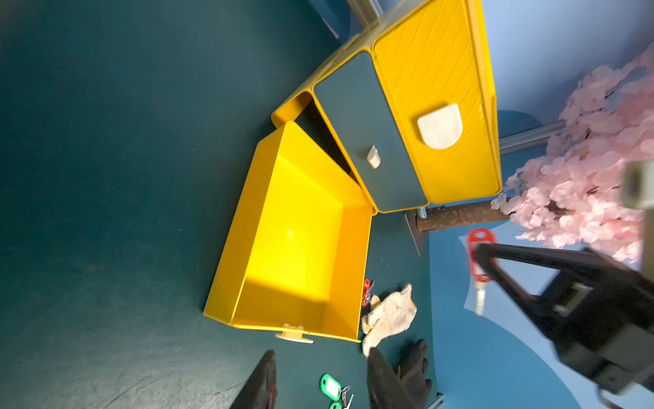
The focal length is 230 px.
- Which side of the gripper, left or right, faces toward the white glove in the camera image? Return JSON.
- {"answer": "right"}
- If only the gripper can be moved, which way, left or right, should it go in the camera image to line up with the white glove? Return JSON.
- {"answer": "right"}
